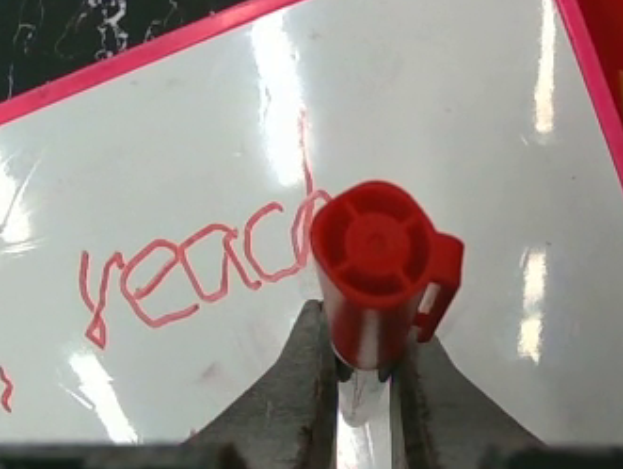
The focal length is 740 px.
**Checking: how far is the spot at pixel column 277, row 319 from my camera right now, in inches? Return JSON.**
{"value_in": 9.0}

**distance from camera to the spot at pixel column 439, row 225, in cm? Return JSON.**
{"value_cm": 21.7}

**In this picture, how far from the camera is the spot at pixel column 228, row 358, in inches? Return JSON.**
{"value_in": 9.1}

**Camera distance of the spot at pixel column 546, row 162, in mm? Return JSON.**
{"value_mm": 210}

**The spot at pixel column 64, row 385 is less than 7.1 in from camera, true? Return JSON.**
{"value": false}

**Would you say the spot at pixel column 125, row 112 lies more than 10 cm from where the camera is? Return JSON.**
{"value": true}

